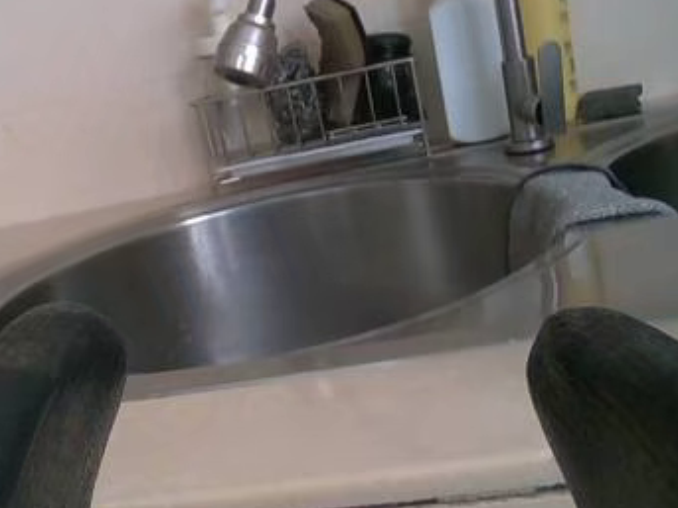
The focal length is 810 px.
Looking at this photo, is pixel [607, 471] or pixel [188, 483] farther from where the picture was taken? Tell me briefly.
Of the two, pixel [607, 471] and pixel [188, 483], the farther is pixel [188, 483].
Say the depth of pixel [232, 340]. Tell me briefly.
The distance from the camera to pixel [232, 340] is 0.658m.
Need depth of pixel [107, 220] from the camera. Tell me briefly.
From the lens, pixel [107, 220] is about 0.714m away.
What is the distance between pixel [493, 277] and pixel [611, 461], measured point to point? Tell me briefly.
Measured point to point, pixel [493, 277] and pixel [611, 461] are 0.508m apart.
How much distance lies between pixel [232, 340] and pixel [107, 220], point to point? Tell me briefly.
Between pixel [232, 340] and pixel [107, 220], the distance is 0.168m.
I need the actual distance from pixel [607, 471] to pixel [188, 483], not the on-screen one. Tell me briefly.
In the real scene, pixel [607, 471] and pixel [188, 483] are separated by 0.166m, point to point.
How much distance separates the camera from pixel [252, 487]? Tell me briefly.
Pixel [252, 487] has a depth from the camera of 0.223m.
